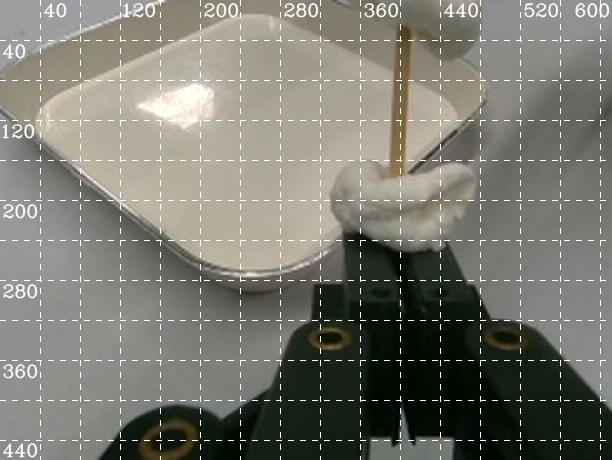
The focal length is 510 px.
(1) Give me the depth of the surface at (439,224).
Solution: approx. 3.7 inches
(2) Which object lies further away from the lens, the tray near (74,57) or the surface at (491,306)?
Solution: the tray near (74,57)
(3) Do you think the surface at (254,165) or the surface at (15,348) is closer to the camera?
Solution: the surface at (15,348)
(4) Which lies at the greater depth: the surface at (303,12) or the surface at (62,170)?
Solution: the surface at (303,12)
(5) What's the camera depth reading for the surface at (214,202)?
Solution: approx. 7.1 inches
